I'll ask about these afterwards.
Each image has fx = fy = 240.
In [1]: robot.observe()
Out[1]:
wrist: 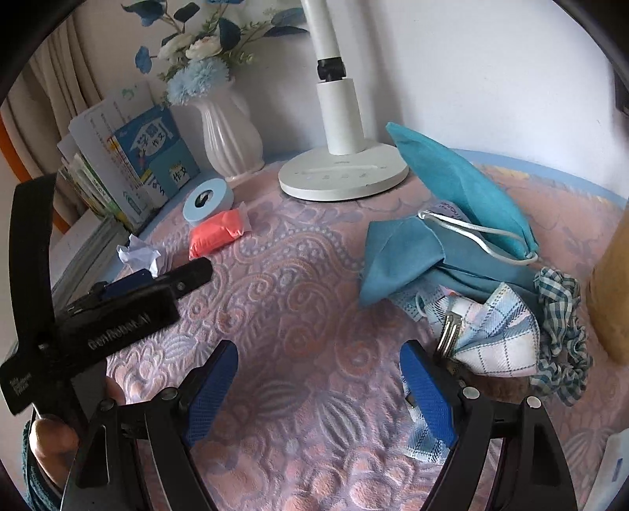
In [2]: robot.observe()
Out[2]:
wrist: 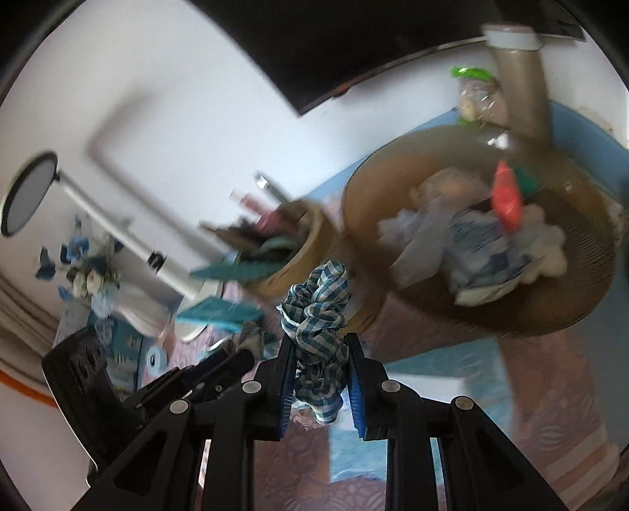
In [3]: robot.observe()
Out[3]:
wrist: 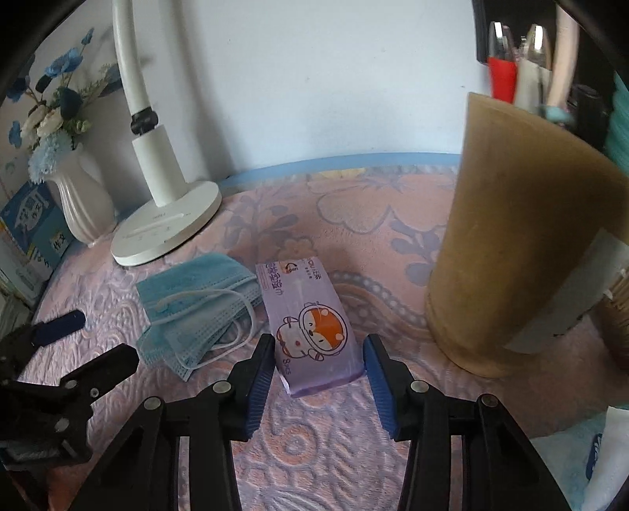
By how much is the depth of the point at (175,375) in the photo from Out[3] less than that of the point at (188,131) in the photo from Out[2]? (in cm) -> 18.5
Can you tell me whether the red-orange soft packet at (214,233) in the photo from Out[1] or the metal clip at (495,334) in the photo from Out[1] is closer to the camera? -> metal clip
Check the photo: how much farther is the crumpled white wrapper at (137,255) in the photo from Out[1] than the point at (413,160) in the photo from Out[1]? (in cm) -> 6.1
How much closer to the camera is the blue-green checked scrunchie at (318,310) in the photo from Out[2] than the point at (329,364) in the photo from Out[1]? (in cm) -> 2.5
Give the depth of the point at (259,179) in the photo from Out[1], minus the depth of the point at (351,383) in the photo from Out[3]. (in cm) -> 19.1
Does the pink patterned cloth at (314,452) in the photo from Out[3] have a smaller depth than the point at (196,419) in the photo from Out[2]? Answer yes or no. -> No
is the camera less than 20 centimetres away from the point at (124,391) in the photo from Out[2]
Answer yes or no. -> No
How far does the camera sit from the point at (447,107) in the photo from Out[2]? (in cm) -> 35.1
